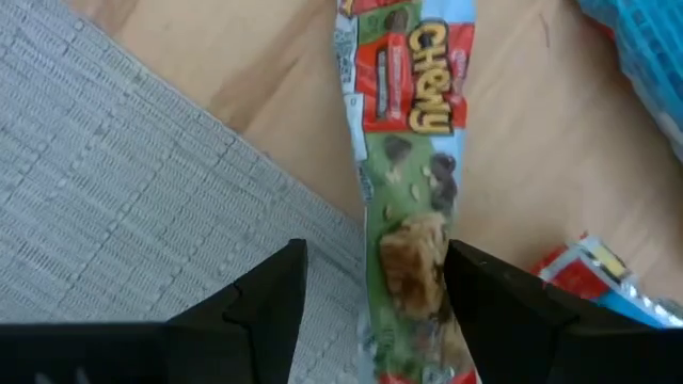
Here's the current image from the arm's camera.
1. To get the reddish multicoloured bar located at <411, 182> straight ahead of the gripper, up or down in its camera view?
up
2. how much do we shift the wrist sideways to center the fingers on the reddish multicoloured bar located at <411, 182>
0.008 m right
